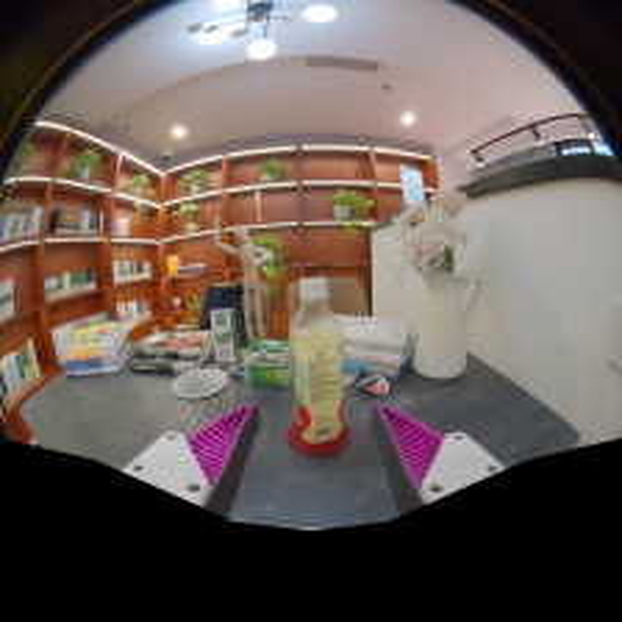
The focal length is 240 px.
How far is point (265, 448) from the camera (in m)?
0.28
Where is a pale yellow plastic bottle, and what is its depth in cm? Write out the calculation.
Pixel: (315, 334)
Endpoints: (295, 360), (342, 360)
Size in pixels = 342 − 295 = 47 px
Physical size ≈ 5.2 cm
Depth = focal length × physical size ÷ size in pixels = 240 × 5.2 ÷ 47 = 26.6 cm
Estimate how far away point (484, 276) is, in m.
0.44
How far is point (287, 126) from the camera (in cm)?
191.5
